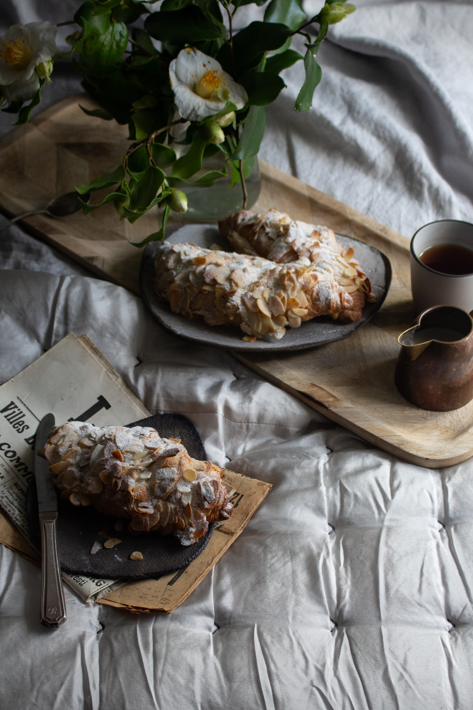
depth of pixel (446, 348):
773 millimeters.
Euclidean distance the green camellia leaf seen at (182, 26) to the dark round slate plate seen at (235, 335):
306 millimeters.
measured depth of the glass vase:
989 millimeters.
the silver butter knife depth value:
733 millimeters.
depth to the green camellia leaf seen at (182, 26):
827 millimeters.
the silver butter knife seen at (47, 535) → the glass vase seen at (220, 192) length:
453 millimeters.
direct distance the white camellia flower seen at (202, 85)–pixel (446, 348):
341 millimeters.
